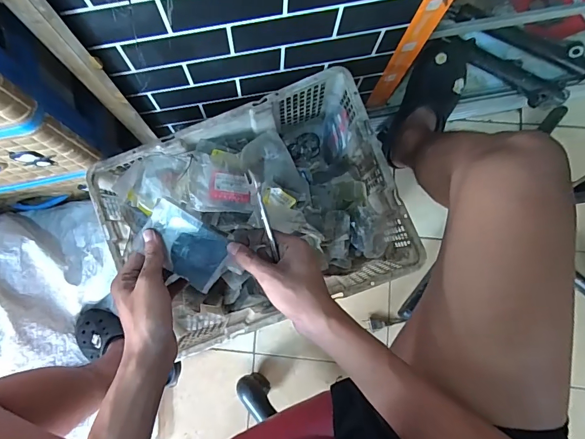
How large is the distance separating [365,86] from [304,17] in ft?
1.015

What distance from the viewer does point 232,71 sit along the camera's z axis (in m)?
0.621

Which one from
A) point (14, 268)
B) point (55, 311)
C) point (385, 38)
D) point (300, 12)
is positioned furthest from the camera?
point (55, 311)

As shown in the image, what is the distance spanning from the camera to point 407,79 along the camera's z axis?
0.944 meters

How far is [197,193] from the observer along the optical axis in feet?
2.153

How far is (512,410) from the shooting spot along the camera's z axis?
36.3 cm

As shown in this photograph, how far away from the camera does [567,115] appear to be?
103.9 cm

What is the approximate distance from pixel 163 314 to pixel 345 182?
1.646 ft

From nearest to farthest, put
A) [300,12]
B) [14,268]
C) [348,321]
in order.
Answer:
[348,321] < [300,12] < [14,268]

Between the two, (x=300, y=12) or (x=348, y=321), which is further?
(x=300, y=12)

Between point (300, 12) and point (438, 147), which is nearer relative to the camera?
point (300, 12)

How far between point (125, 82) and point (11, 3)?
21.0 cm

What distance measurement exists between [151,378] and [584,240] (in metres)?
1.112

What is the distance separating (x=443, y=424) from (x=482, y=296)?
0.405ft

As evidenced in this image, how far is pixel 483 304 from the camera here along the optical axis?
0.387 metres

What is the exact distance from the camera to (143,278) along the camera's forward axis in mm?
376

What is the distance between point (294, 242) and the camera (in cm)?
42.2

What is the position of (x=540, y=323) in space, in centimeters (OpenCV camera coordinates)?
(22.7, 9.6, 38.4)

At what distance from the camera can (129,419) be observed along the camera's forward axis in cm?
32.5

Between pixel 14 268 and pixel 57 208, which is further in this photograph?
pixel 57 208

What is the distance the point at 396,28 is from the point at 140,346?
0.570 meters

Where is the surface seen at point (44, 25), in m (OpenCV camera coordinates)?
(-0.280, -0.219, 0.410)

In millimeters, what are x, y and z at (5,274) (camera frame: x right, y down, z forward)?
(-547, 104, 684)
